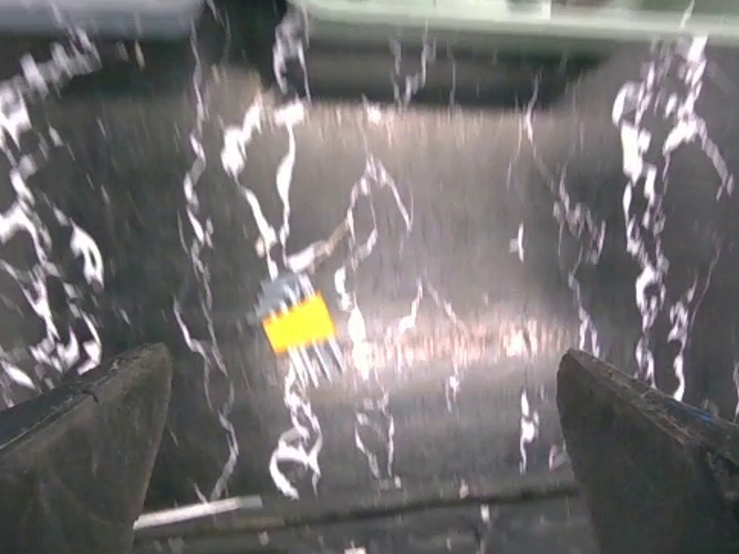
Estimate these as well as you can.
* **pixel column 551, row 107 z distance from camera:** 36 cm
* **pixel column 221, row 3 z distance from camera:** 33 cm
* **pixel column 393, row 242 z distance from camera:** 35 cm
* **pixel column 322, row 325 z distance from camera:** 35 cm
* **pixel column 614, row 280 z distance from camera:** 38 cm
